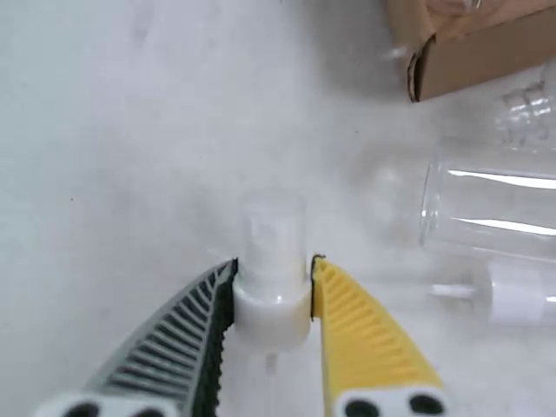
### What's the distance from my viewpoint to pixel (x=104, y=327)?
Around 19.8 cm

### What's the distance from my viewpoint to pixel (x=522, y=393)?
Around 15.0 cm

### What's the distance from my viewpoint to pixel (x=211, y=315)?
Around 10.4 cm

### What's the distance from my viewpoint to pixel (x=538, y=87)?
Around 16.4 cm

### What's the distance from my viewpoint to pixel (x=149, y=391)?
Around 8.0 cm

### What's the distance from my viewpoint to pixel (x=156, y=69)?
Around 21.1 cm

